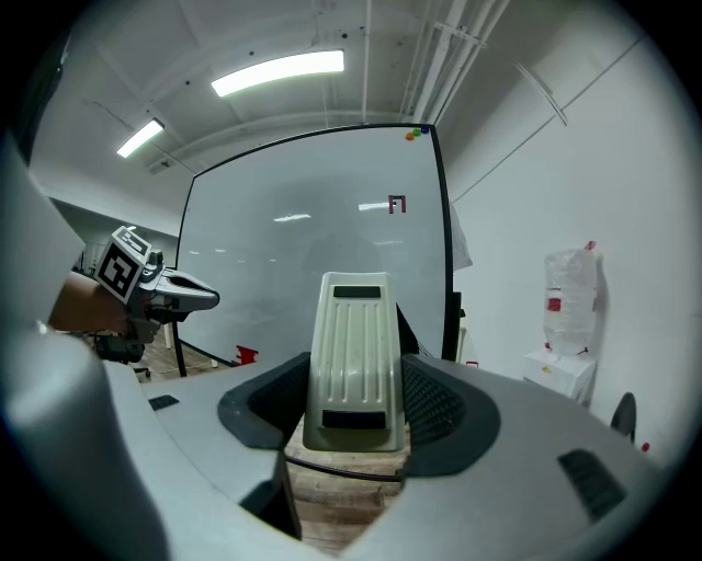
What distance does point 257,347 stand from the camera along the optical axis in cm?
49.9

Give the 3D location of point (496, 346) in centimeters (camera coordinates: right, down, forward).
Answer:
(110.8, 55.5, 98.8)

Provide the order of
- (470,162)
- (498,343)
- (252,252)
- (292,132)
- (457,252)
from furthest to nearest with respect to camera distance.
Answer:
(292,132) → (470,162) → (498,343) → (252,252) → (457,252)

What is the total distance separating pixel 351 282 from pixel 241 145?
362.1cm

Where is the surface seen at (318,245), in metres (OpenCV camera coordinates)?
(-0.101, -0.087, 0.480)

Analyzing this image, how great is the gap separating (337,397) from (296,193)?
0.569 m

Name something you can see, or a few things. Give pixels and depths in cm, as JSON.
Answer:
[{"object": "eraser", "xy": [353, 356], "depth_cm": 10.2}]

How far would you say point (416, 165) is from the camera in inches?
17.44

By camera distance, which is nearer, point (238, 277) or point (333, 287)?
point (333, 287)

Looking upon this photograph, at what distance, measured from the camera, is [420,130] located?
17.40 inches

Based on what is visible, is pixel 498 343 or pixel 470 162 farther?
pixel 470 162

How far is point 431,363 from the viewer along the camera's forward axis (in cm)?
8.4

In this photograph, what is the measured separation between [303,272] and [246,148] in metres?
3.370

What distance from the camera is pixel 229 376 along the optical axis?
60 mm

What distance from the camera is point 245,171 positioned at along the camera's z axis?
556 mm

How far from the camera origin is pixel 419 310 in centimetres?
42.5

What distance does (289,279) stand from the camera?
491 millimetres

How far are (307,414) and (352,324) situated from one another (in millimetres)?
68
